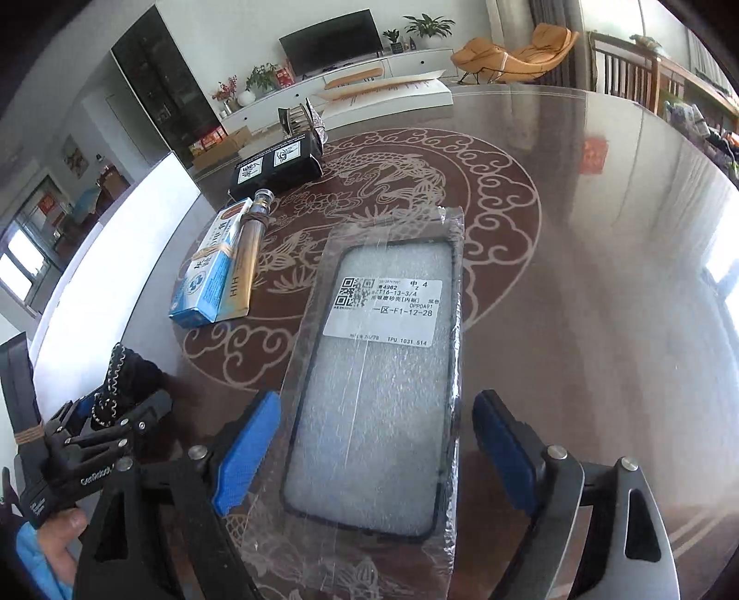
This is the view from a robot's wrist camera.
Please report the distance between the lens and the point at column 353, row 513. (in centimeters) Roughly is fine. 11 centimeters
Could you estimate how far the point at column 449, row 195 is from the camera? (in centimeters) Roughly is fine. 20 centimeters
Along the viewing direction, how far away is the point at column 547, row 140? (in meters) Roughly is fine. 0.22 meters
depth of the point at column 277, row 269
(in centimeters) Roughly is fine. 21 centimeters
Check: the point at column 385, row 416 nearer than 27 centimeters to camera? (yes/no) Yes
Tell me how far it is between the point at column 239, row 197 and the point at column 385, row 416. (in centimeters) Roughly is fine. 27 centimeters
